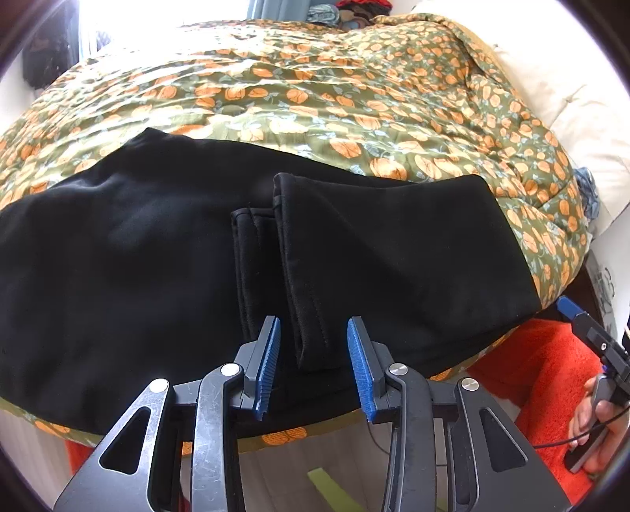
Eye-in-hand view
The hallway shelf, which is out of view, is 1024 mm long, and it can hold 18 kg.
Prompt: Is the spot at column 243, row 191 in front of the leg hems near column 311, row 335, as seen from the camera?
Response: No

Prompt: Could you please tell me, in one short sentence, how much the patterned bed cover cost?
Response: I'm sorry, but the photo can't show what the bed cover cost.

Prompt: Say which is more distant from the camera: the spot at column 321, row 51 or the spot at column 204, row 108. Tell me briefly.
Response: The spot at column 321, row 51.

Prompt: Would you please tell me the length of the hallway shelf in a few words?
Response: It is 1024 mm.

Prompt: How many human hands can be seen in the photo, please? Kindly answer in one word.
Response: One

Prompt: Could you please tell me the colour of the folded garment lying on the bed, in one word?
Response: Black

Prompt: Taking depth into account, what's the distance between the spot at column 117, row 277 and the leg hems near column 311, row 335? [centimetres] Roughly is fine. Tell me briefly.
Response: Roughly 12 cm in a straight line.

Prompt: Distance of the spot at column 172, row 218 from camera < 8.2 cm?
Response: No

